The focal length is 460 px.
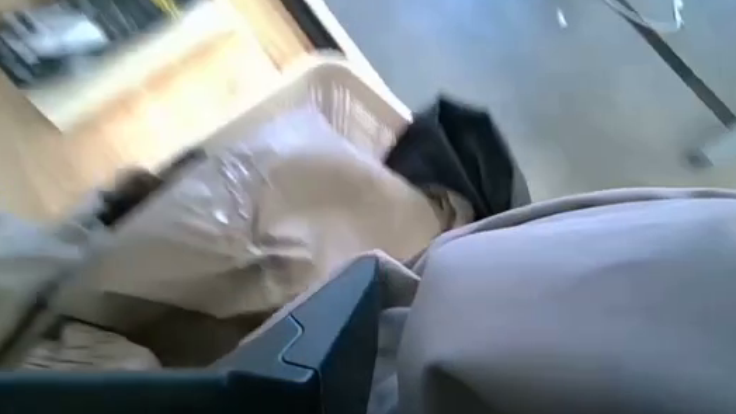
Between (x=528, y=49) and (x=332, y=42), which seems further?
(x=528, y=49)

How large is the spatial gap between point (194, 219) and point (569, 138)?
5.042ft

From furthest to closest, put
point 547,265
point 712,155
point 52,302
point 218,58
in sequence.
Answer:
point 712,155 > point 218,58 > point 52,302 > point 547,265

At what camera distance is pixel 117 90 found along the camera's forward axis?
0.504 metres

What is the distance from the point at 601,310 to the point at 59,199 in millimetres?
521

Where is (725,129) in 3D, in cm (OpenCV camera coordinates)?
(137.1, -29.6, 161.9)

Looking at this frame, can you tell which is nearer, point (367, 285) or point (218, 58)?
point (367, 285)

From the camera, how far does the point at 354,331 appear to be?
0.079 metres

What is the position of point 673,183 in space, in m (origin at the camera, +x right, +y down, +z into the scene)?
(1.084, -0.084, 1.519)

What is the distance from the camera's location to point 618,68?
165.3 cm

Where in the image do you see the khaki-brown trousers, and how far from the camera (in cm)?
(621, 310), 7.1 cm

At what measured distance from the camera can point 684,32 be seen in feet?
5.773

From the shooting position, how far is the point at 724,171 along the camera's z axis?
156.3 centimetres

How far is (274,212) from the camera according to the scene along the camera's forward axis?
0.810 ft

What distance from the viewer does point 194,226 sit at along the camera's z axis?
0.232 meters

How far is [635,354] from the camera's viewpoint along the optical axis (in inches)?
2.37

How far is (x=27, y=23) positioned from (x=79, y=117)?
0.435ft

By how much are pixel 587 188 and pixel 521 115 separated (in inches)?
13.18
